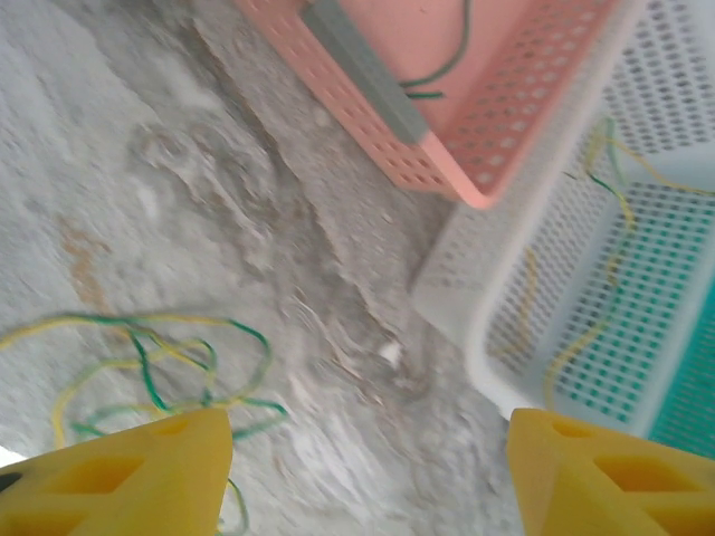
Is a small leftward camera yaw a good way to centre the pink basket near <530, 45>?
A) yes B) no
B

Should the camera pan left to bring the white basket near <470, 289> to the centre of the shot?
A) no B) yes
A

